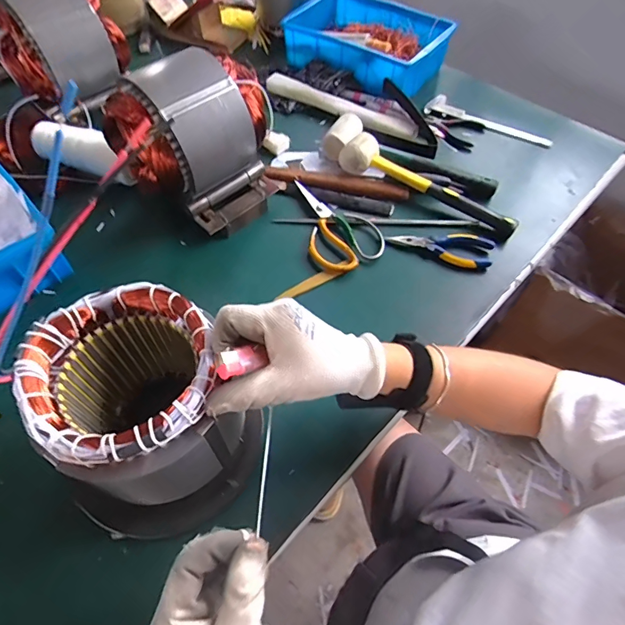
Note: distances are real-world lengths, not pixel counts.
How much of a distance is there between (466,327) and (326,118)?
48.1 centimetres

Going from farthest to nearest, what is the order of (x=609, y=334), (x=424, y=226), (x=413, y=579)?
(x=609, y=334) → (x=424, y=226) → (x=413, y=579)

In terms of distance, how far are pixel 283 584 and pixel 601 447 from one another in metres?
0.936

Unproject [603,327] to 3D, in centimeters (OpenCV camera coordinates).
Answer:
(66.9, 3.5, 96.3)

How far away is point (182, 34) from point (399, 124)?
58.6cm

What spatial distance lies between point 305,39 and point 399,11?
0.223 meters

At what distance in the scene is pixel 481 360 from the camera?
38.6 cm

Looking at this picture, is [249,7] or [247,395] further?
[249,7]

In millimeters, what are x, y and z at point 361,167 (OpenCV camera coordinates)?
(78, -230, 664)

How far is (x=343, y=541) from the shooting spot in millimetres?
1084

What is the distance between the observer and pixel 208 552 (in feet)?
0.879

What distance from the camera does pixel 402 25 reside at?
871mm

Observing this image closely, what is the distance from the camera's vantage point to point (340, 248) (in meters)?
0.595

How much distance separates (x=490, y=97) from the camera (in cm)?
89.1

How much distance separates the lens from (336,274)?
22.51 inches

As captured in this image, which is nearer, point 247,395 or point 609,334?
point 247,395

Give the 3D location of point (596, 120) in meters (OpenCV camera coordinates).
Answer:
(0.932, -0.632, 1.376)

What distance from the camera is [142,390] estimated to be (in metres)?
0.452

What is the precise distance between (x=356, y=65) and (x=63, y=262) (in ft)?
2.068

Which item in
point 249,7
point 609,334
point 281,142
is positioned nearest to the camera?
point 281,142

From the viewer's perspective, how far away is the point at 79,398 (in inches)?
14.01

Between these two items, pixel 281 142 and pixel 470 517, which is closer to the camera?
pixel 470 517

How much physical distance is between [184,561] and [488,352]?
0.999 ft
